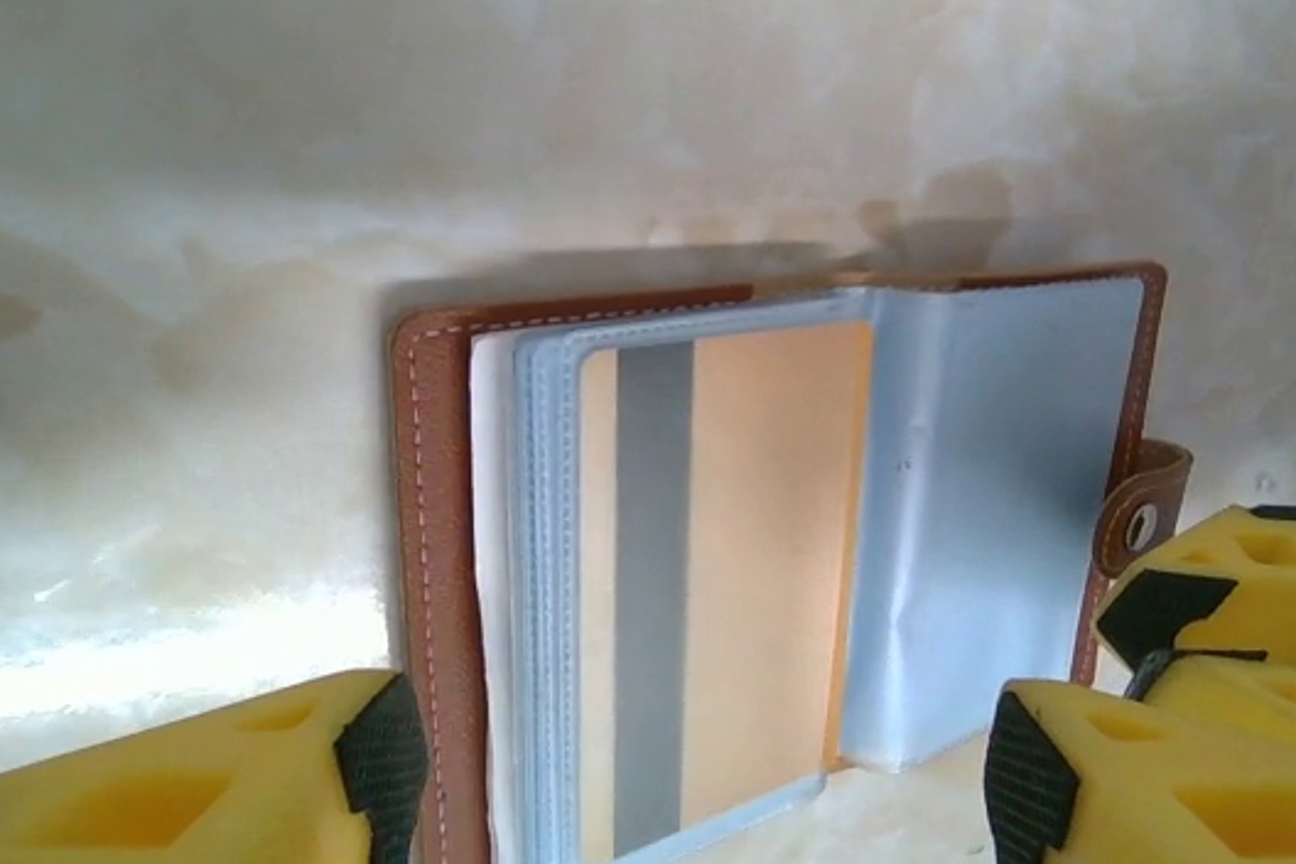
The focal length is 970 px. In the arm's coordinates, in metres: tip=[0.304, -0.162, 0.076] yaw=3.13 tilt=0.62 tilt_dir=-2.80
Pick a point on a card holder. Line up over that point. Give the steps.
Card holder: at (430, 607)
Spot straight below the gripper: (498, 538)
Error right in the picture ≈ -0.009 m
Error up in the picture ≈ -0.010 m
Picture right, in the arm's axes = (cos(yaw), sin(yaw)) = (cos(3.13), sin(3.13)) = (-1.000, 0.012)
Picture up, in the arm's axes = (-sin(yaw), cos(yaw)) = (-0.012, -1.000)
Move = error right · picture right + error up · picture up = -0.009 · (-1.000, 0.012) + (-0.010) · (-0.012, -1.000) = (0.009, 0.010) m
New position = tip + move = (0.304, -0.162) + (0.009, 0.010) = (0.313, -0.152) m
Length of the move = √(0.009² + 0.010²) = 0.013 m
Lined up before moving (within 0.02 m)? 0.013 < 0.02, so yes
